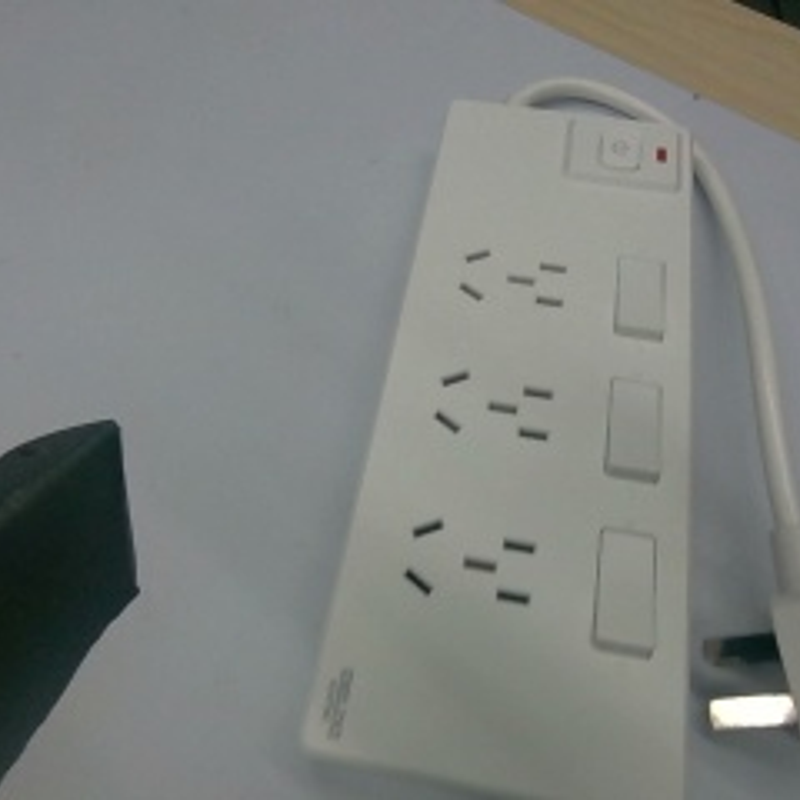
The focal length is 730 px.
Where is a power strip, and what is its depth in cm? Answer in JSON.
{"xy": [505, 675], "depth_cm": 16.6}
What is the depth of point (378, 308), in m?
0.24
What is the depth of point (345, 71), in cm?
30.1
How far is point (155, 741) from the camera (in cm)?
18.2
